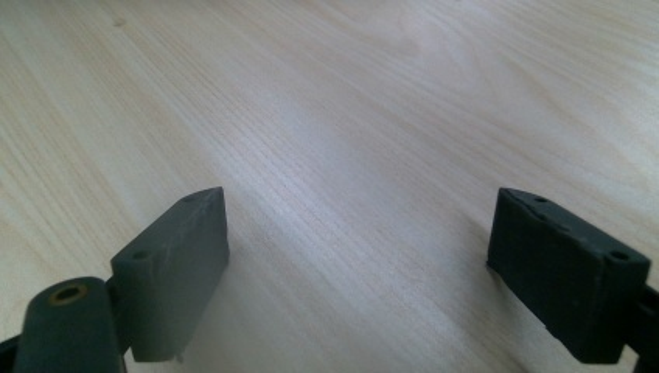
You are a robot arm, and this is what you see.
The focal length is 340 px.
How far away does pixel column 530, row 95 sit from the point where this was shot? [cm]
I'd say 13.5 cm.

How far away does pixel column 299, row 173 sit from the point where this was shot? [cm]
I'd say 11.7 cm.

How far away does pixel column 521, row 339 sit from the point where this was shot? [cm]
I'd say 9.1 cm.

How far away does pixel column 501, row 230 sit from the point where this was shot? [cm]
I'd say 8.1 cm.

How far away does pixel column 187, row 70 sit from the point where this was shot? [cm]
I'd say 14.2 cm.

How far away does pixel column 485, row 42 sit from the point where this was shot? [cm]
I'd say 15.0 cm.

